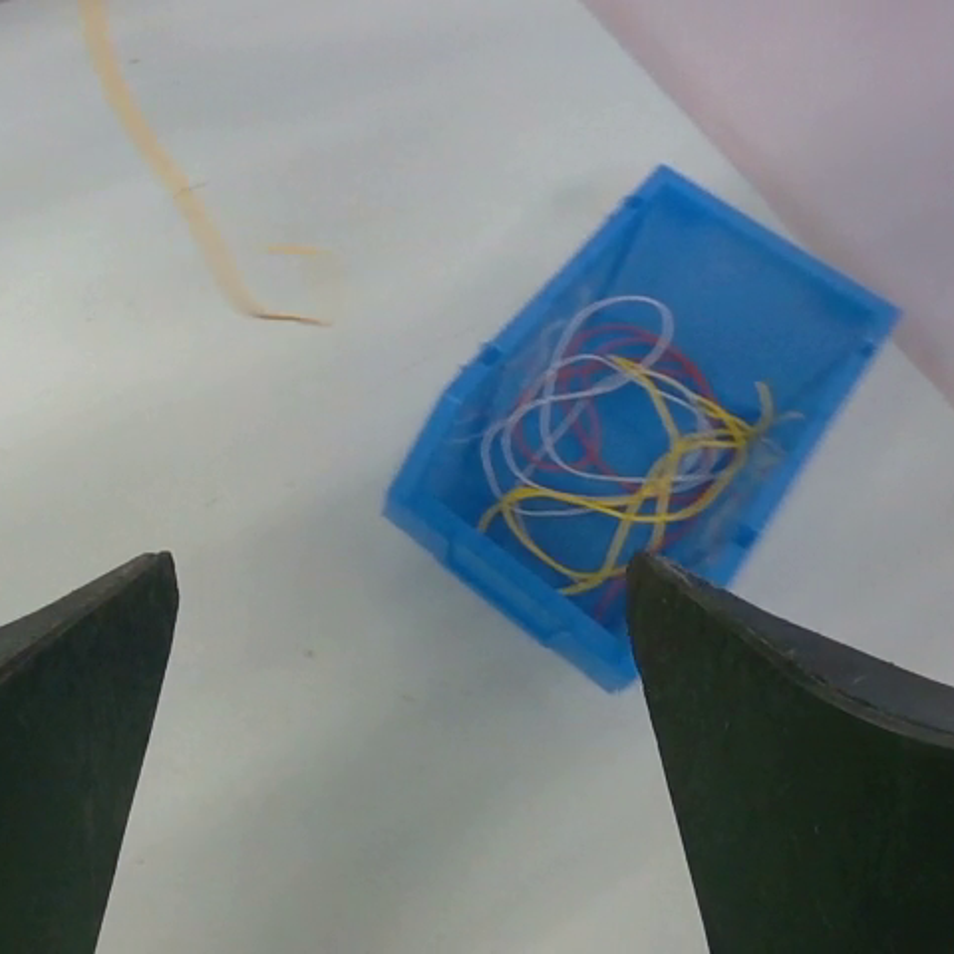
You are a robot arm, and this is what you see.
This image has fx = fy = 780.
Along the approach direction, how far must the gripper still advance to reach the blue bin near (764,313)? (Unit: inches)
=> 10.8
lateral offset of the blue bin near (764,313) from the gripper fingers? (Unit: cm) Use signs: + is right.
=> +20.9
